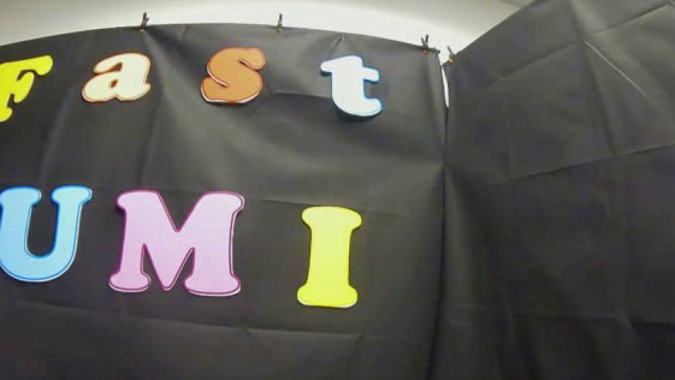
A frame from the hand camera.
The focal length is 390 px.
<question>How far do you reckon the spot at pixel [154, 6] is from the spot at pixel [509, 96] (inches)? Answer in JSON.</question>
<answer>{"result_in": 54.3}</answer>
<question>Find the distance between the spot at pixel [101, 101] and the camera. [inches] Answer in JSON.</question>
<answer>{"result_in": 41.5}</answer>
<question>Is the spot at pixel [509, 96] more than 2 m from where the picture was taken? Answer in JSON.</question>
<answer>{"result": false}</answer>
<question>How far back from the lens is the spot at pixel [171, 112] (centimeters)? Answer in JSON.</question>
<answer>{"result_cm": 109.4}</answer>
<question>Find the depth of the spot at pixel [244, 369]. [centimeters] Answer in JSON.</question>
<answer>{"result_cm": 90.2}</answer>
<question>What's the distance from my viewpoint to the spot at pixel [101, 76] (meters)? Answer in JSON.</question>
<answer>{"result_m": 1.081}</answer>
